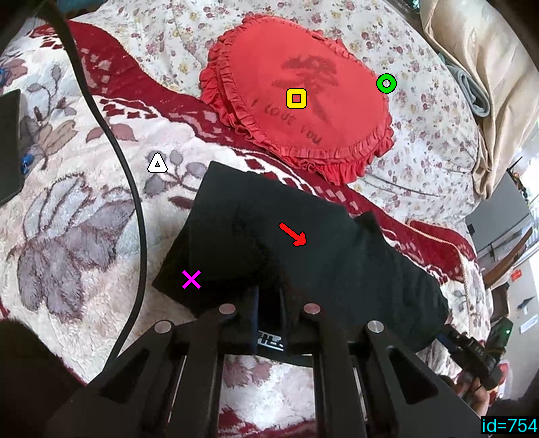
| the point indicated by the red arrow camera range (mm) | 176 |
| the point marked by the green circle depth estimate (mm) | 393 |
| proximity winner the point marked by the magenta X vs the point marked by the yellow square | point marked by the magenta X |
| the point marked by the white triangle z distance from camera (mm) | 185 |
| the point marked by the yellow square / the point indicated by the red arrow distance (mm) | 256 |
